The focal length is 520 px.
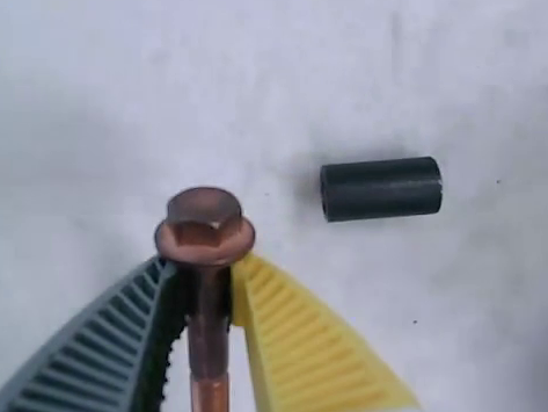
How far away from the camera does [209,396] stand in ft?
0.444

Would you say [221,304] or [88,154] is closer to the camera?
[221,304]

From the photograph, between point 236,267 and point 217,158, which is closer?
point 236,267

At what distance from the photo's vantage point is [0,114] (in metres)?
0.161

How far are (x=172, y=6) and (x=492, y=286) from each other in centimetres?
14.0

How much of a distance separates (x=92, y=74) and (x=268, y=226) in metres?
0.075

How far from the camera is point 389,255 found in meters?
0.181

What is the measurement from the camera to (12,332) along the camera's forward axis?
18.6 centimetres

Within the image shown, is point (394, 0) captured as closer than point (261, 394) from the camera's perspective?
No

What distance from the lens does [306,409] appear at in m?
0.084

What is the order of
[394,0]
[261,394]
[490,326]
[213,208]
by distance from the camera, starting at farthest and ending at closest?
[490,326], [394,0], [213,208], [261,394]

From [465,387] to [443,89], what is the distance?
10.8 centimetres

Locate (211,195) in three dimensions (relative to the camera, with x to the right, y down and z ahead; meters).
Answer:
(-0.014, -0.002, 0.114)

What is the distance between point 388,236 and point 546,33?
0.254 ft

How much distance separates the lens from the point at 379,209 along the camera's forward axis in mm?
161

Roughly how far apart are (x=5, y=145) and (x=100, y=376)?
0.107 m

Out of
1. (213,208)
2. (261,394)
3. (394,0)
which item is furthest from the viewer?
(394,0)

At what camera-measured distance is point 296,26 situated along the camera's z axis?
0.514 feet

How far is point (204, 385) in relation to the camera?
5.24 inches

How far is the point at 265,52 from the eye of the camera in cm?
15.9

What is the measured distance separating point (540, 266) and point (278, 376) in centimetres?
13.0

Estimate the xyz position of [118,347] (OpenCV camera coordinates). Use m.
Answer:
(-0.028, 0.026, 0.095)

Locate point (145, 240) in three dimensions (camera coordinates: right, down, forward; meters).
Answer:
(-0.044, 0.012, 0.176)
